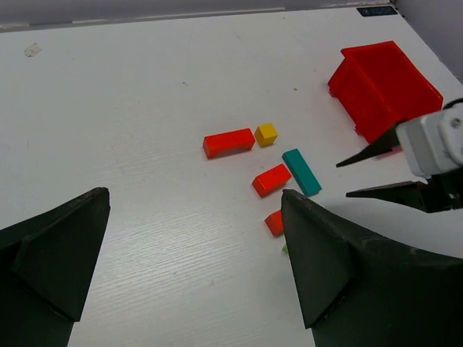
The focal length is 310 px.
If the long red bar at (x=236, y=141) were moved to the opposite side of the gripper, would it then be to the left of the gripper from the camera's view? Yes.
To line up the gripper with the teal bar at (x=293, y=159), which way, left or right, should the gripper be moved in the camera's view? Right.
